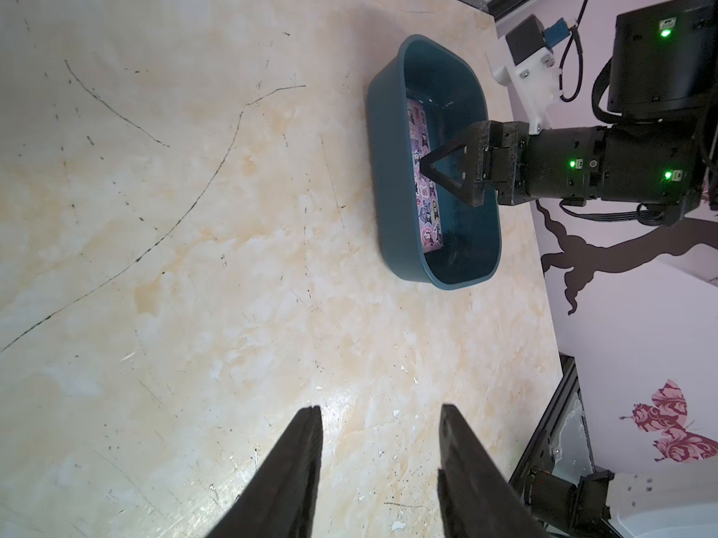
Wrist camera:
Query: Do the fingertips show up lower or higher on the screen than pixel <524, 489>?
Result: Higher.
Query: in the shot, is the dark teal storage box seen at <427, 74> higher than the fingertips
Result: Yes.
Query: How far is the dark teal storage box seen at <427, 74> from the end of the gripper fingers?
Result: 0.373 m.
